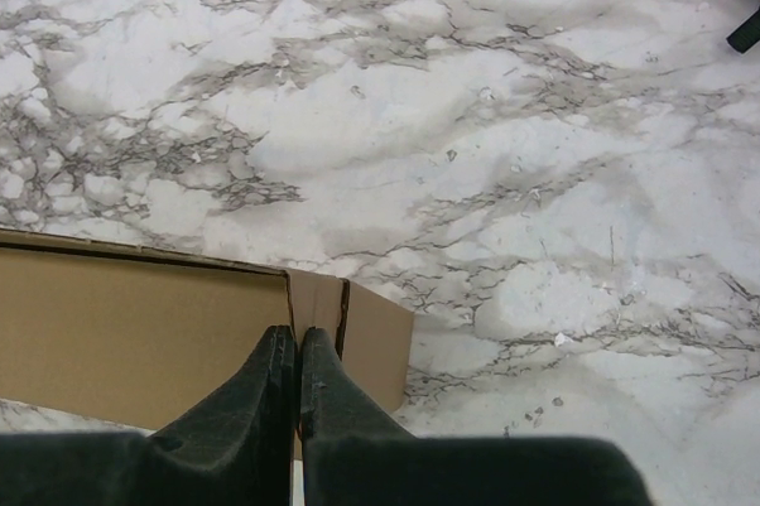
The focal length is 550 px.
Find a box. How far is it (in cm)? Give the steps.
Position in the image: (83, 327)
Edge pixels: (76, 413), (101, 242)
Apparent size = sqrt((101 - 76)**2 + (413 - 242)**2) = 173 px
Actual size ~ 6.4 cm
Distance = focal length * actual size / apparent size = 550 * 6.4 / 173 = 20.3 cm
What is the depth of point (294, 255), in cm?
38.0
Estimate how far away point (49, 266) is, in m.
0.213
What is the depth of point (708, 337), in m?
0.306
